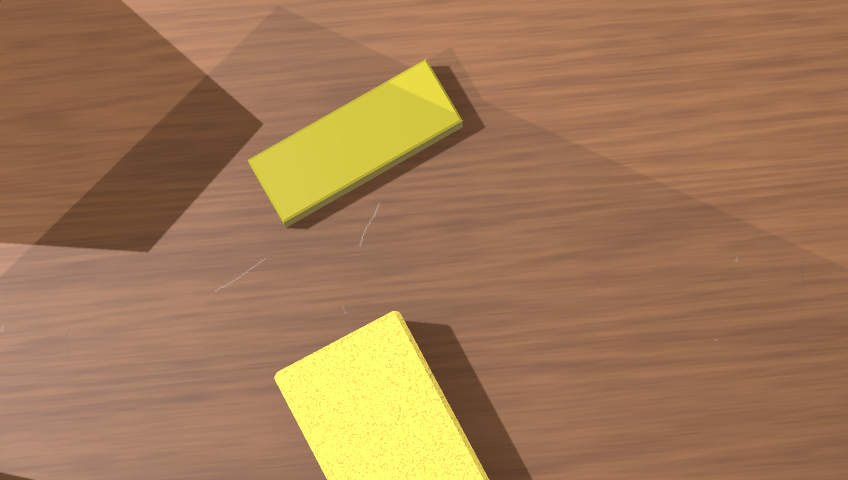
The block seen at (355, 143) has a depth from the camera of 40.5 inches.
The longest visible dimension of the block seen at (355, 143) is 3.3 inches.
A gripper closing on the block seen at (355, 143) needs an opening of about 1.2 inches.
